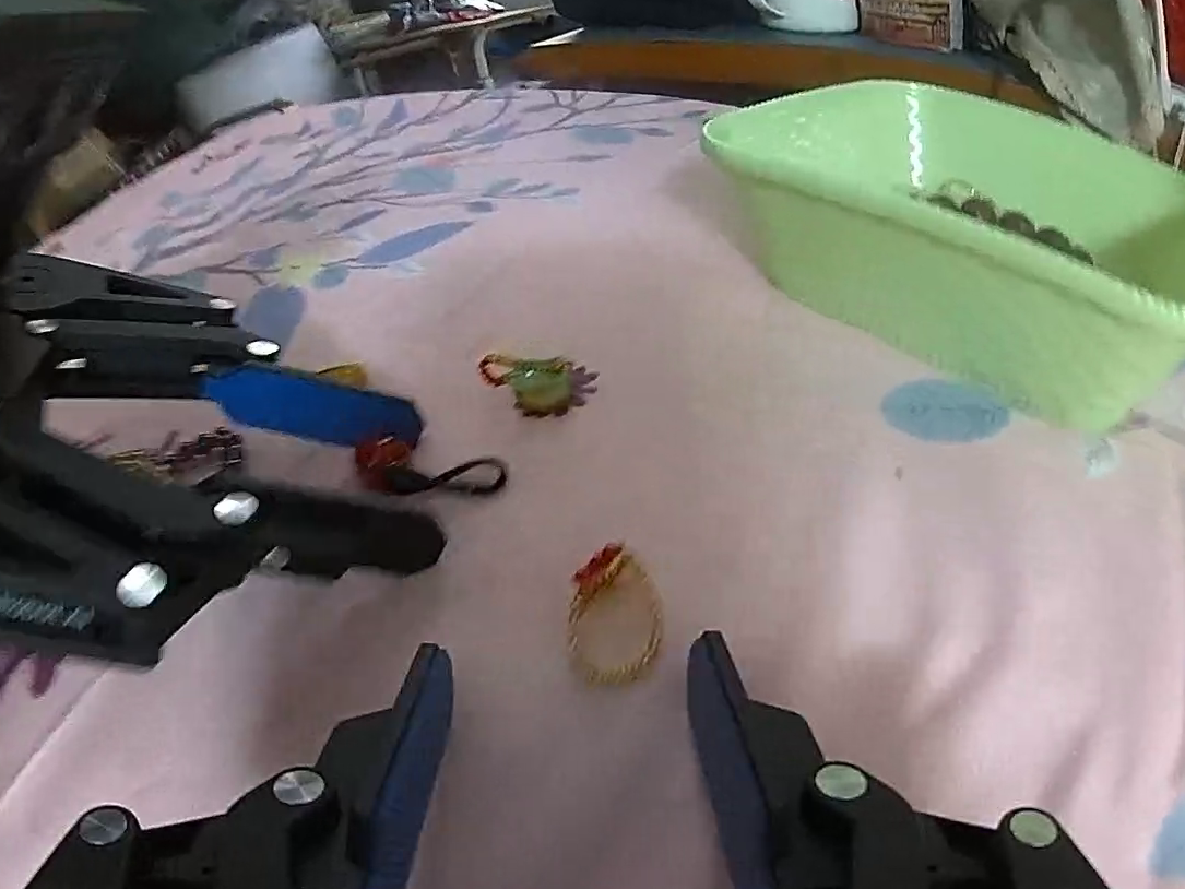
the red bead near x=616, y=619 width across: 2 centimetres
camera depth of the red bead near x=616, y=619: 14 centimetres
